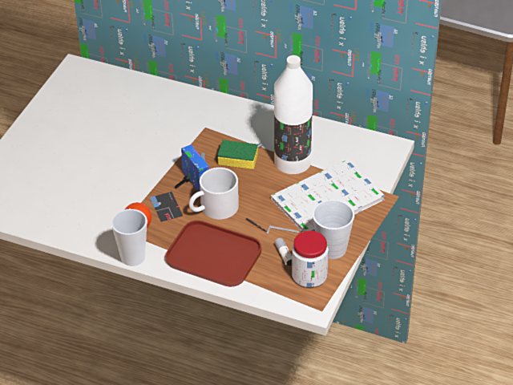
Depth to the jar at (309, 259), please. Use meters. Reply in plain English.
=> The jar at (309, 259) sits about 2.92 meters away.
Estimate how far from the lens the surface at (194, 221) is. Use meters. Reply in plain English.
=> I'd say 3.12 meters.
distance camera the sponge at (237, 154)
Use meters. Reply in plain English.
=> Somewhere near 3.25 meters.
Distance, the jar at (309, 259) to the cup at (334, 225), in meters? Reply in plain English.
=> They're about 0.17 meters apart.
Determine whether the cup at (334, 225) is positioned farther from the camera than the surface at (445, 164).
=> no
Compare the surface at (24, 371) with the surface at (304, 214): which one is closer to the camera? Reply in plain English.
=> Closer: the surface at (304, 214)
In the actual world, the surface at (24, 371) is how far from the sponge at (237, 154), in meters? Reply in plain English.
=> The distance is about 1.10 meters.
